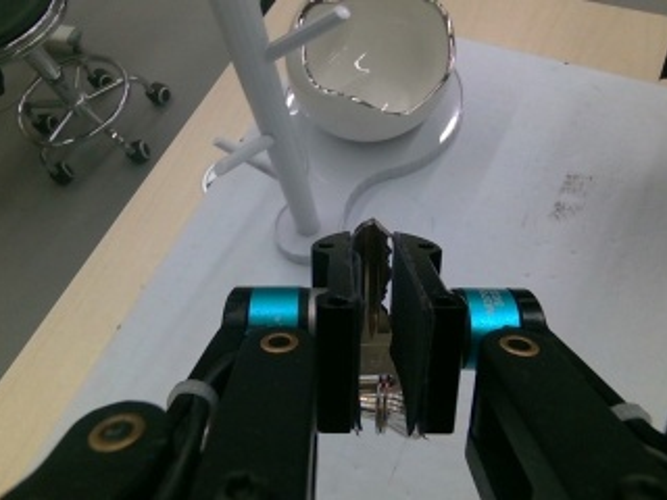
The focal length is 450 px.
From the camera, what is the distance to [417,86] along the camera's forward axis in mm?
396

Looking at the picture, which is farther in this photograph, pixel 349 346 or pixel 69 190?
pixel 69 190

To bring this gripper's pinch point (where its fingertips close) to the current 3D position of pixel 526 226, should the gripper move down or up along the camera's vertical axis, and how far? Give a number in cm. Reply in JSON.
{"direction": "up", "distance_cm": 2.7}

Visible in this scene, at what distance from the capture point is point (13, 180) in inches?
50.58

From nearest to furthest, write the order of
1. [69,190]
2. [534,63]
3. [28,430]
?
[28,430]
[534,63]
[69,190]

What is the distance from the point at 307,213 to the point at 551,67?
0.29 metres

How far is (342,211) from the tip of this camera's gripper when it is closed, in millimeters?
262

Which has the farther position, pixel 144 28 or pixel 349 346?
pixel 144 28

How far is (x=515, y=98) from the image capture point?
0.42m

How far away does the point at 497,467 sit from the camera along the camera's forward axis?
70mm

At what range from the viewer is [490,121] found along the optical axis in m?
0.41

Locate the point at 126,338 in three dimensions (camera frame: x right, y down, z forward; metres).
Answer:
(-0.167, 0.071, 0.361)

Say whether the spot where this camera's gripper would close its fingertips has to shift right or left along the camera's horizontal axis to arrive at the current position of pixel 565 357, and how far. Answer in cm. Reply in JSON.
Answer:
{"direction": "right", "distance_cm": 2.7}

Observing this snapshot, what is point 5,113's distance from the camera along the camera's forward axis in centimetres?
140.6

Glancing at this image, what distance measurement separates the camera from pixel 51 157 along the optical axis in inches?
49.40

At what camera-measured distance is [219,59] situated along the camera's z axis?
1.41 m

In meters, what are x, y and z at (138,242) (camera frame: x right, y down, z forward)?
(-0.181, -0.007, 0.418)

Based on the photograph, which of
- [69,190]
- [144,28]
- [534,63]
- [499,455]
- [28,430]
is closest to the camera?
[499,455]

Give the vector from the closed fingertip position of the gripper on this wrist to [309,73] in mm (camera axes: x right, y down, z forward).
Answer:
(-26, -138, 220)

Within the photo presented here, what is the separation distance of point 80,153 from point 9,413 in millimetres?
1135

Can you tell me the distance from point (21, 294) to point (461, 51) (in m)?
1.17

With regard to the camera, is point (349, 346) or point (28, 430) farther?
point (28, 430)

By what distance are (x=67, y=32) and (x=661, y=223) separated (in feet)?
5.50

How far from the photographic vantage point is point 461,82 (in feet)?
1.43

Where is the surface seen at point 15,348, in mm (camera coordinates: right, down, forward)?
(-758, 236, 1064)

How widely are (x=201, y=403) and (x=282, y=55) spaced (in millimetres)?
180

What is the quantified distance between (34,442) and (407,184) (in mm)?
359
